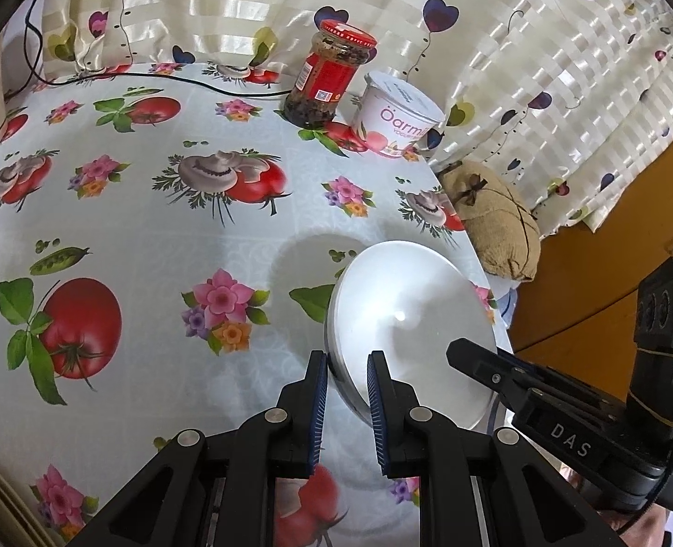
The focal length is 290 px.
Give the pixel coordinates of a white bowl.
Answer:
[406,328]

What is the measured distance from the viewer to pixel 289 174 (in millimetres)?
264

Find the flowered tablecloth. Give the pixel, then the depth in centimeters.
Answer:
[159, 235], 17.9 centimeters

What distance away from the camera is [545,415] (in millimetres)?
77

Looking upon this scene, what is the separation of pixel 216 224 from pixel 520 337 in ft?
3.30

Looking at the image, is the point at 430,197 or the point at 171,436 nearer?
the point at 171,436

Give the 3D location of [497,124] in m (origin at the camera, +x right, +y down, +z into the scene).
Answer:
(0.309, -0.295, 0.441)

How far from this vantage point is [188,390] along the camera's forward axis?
14.0 centimetres

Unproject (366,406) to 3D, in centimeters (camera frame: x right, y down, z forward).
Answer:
(1.3, 5.6, 11.2)

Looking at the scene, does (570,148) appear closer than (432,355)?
No

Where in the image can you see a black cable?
(157,74)

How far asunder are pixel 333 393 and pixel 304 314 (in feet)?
0.19

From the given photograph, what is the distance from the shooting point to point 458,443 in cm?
5.9

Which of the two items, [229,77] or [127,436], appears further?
[229,77]

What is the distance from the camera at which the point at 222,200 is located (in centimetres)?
21.6

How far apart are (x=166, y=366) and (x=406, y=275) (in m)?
0.15

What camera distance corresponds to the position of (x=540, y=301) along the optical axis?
0.78 metres

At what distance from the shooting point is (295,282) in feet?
0.68

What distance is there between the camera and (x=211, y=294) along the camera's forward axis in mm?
175
